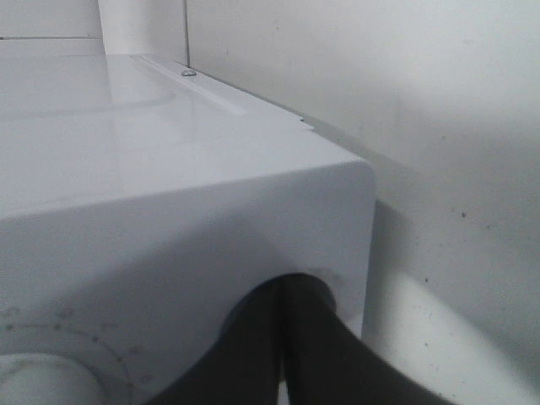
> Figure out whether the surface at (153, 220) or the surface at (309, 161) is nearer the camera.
The surface at (153, 220)
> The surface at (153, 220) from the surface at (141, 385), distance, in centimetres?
4 cm
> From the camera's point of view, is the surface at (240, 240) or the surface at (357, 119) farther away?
The surface at (357, 119)
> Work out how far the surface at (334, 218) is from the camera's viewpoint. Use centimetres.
11 cm
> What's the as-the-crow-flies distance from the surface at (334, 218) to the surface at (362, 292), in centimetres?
3 cm
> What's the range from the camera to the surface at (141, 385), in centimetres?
9 cm
